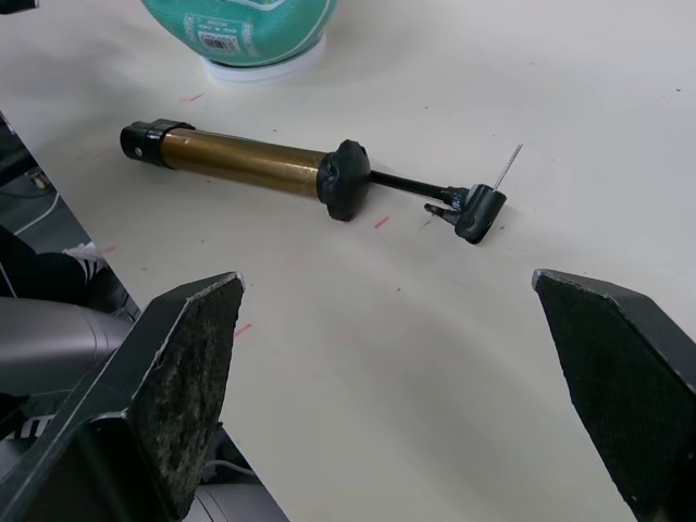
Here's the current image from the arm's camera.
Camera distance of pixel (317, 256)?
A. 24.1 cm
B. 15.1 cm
A
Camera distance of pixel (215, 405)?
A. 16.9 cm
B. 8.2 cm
B
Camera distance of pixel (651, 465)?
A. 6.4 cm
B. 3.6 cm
A
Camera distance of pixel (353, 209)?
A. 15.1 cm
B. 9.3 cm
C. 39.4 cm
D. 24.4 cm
D
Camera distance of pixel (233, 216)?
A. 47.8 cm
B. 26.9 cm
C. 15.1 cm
B
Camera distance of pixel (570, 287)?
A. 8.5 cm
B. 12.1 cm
A
